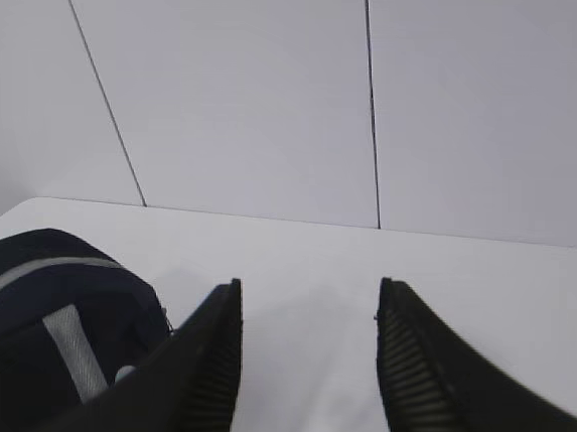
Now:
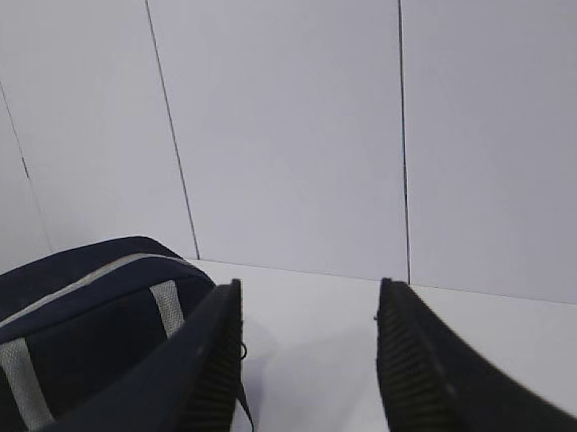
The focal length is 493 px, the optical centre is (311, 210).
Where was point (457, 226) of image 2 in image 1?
[432, 166]
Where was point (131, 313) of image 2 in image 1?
[20, 359]
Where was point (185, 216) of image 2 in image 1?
[123, 161]
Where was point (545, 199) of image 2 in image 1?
[532, 135]
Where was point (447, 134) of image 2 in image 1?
[419, 60]
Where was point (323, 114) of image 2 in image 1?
[269, 38]
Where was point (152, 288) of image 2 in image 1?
[46, 320]
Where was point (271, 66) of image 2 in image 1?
out of view
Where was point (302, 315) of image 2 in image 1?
[263, 275]
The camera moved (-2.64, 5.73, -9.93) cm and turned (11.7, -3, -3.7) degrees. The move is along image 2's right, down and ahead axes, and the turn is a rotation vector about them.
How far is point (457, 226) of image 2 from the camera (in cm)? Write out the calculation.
Match in image 1: (432, 166)
Lens distortion: small
Without the rotation = (432, 166) rotated by (-11.7, 3, 3.7) degrees = (460, 276)
Parallax in y = 276 - 226 = 50 px
Pixels from centre = 276 - 210 = 66 px
Depth = (focal length * move down - pixels from centre * move ahead) / parallax = (493 * 5.73 - 66 * (-9.93)) / 50 = (2824.89 - (-655.38)) / 50 = 3480.27 / 50 = 69.6 cm
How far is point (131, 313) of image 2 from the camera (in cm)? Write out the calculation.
Match in image 1: (20, 359)
Lens distortion: small
Without the rotation = (20, 359) rotated by (-11.7, 3, 3.7) degrees = (19, 451)
Parallax in y = 451 - 313 = 138 px
Pixels from centre = 451 - 210 = 241 px
Depth = (focal length * move down - pixels from centre * move ahead) / parallax = (493 * 5.73 - 241 * (-9.93)) / 138 = (2824.89 - (-2393.13)) / 138 = 5218.02 / 138 = 37.8 cm
